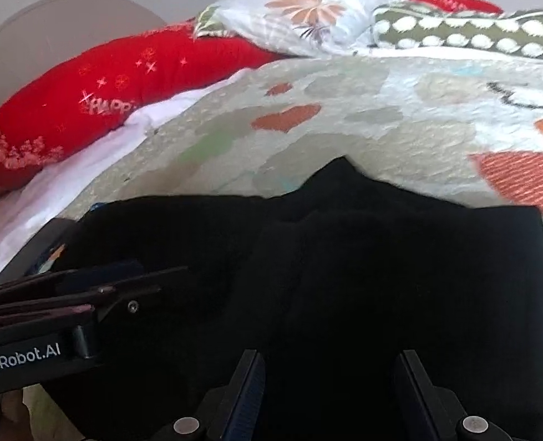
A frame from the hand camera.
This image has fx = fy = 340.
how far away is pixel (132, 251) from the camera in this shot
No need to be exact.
It's roughly 24 centimeters from the lens.
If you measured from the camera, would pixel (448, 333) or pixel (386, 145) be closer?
Pixel (448, 333) is in front.
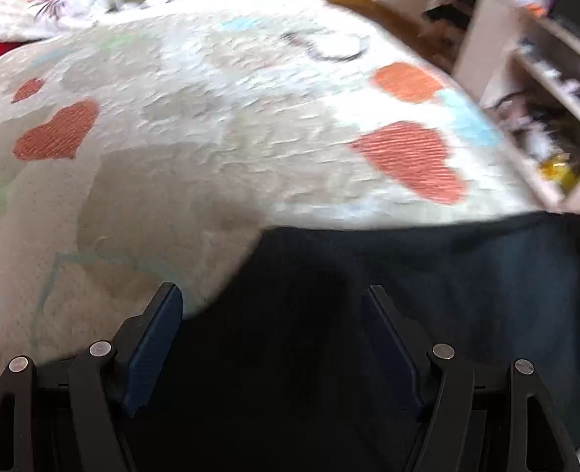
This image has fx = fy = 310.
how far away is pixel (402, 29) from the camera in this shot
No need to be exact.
It's roughly 202 centimeters from the lens.
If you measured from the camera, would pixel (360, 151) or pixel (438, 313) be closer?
Pixel (438, 313) is in front.
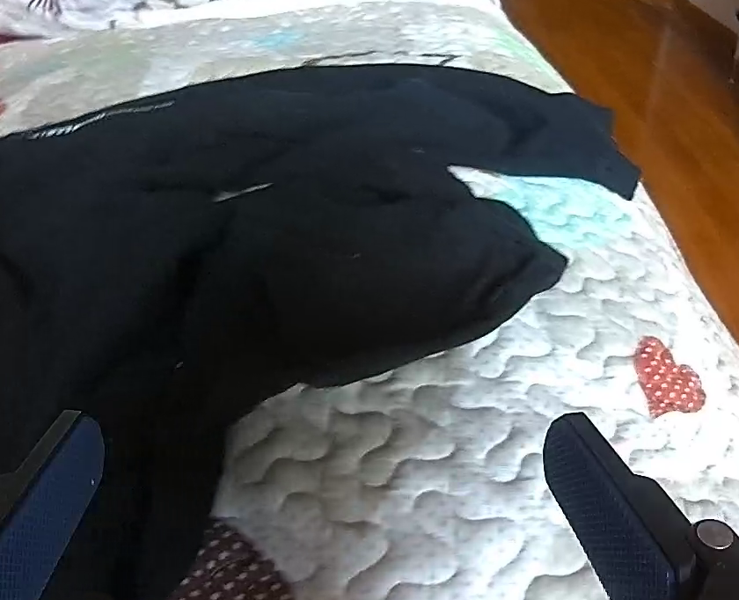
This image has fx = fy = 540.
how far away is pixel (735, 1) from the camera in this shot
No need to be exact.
It's roughly 184 centimeters from the lens.
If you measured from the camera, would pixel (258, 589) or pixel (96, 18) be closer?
Pixel (258, 589) is in front.
